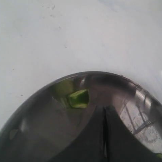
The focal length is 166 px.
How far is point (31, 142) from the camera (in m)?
0.178
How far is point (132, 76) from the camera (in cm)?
29.7
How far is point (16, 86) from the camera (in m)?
0.194
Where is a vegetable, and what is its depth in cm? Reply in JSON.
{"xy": [79, 98], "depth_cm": 22.6}
